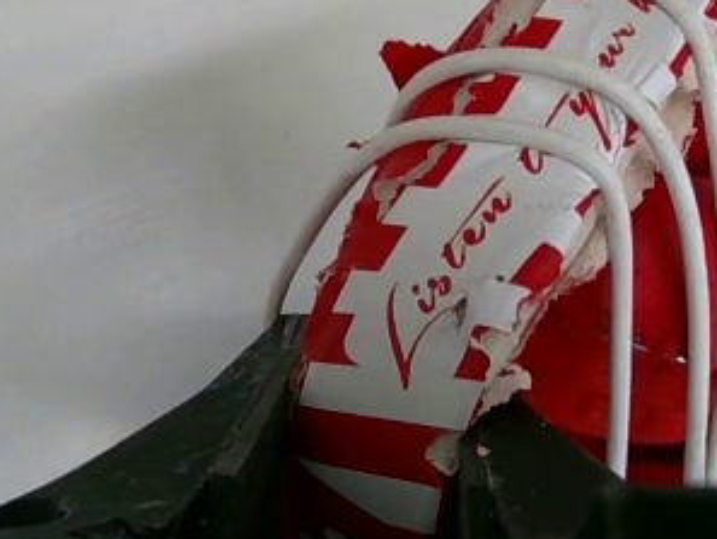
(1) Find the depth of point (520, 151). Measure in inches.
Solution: 4.4
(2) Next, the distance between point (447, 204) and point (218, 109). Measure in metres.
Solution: 0.385
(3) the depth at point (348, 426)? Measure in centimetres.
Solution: 10.8
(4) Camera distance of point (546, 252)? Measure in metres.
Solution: 0.104
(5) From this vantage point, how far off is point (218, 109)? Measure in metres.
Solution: 0.480
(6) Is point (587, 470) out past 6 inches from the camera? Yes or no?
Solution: no
